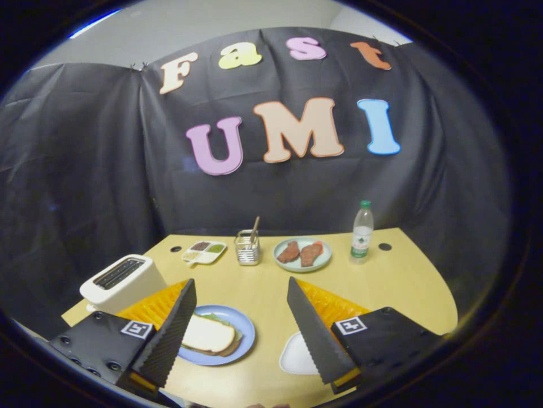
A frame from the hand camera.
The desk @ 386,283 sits 16.7 inches from the camera.
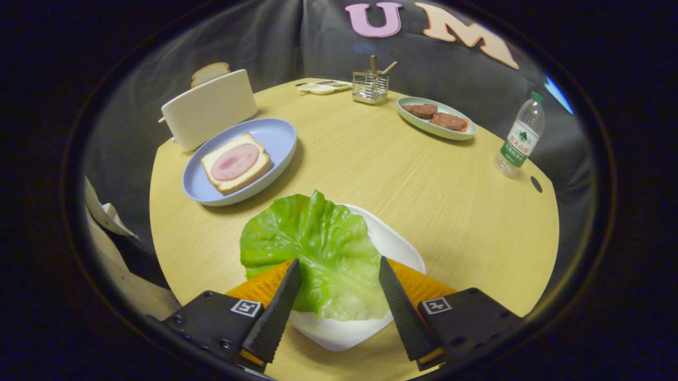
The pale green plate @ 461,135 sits 10.7 inches from the camera.
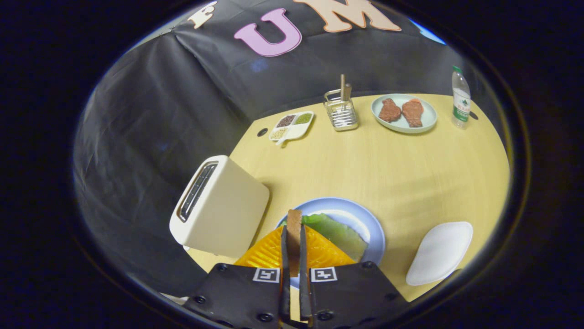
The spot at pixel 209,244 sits 8.1 inches from the camera.
